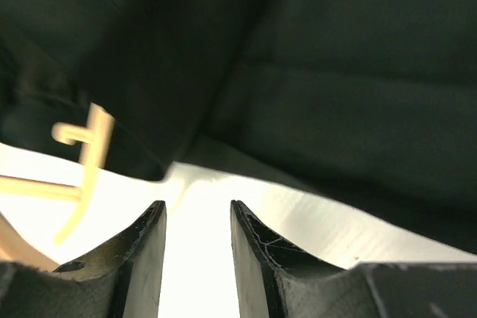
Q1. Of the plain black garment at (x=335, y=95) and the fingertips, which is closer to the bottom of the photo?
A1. The fingertips.

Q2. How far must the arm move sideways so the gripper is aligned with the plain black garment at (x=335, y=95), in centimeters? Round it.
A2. Right: 8cm.

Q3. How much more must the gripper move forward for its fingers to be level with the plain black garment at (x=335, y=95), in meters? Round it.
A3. 0.08m.

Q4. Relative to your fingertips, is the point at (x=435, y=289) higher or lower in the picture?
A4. Lower.

